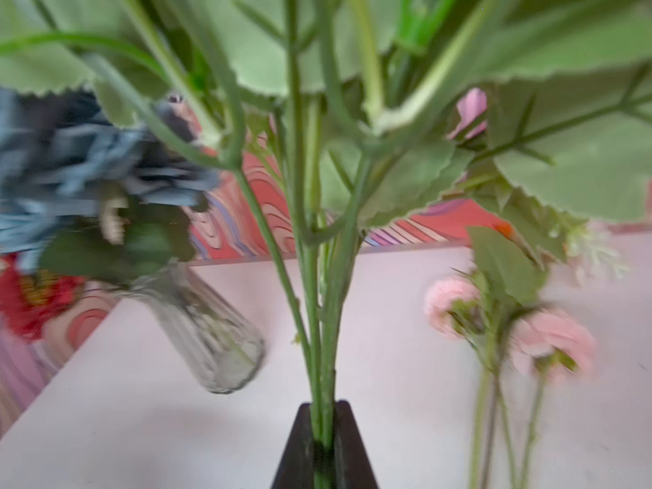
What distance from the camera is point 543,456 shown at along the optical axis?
269mm

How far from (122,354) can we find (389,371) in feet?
1.69

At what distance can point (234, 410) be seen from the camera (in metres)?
0.41

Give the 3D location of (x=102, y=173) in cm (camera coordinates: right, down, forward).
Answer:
(-12.9, -3.8, 17.4)

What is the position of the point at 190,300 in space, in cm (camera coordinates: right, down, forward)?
(-16.3, 6.3, 36.3)

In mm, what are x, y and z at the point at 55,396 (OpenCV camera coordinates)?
(-500, 263, 557)

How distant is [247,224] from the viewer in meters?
0.65

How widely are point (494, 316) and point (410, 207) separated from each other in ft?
1.11

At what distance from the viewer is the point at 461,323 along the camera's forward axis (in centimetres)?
37.0

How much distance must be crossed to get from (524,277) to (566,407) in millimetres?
122

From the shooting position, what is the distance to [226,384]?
0.42 meters

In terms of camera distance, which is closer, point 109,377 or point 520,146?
point 520,146

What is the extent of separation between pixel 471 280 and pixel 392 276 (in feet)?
0.47

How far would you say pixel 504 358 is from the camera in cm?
33.3

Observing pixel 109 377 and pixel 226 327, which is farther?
pixel 109 377

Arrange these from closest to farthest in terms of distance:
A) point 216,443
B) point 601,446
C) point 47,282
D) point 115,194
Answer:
point 115,194 < point 47,282 < point 601,446 < point 216,443

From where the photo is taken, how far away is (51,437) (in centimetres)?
48.5

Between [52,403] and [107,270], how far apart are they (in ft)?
1.69

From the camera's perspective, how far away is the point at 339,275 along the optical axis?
0.08 m

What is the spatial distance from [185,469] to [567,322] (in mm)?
464

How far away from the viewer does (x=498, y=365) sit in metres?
0.33

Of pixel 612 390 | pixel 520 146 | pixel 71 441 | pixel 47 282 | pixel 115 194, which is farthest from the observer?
pixel 71 441

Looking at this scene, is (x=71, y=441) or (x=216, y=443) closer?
(x=216, y=443)
